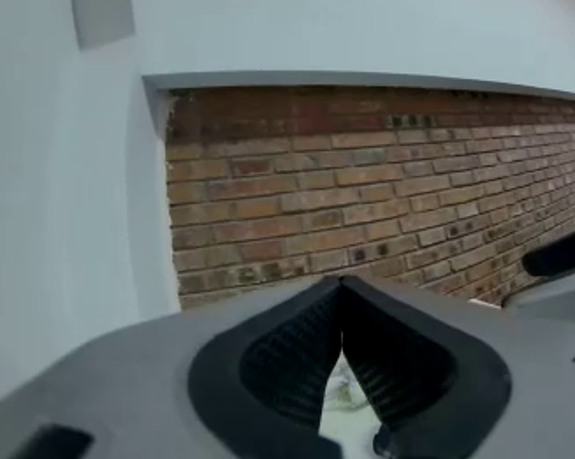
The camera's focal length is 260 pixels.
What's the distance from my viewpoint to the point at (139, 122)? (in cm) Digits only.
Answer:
56.4
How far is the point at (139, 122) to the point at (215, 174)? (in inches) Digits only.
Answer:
9.4
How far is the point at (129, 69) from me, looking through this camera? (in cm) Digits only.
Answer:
48.8
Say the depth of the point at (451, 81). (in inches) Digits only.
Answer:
27.1
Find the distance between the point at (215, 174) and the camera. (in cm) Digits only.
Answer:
72.2
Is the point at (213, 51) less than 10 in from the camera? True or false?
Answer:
false
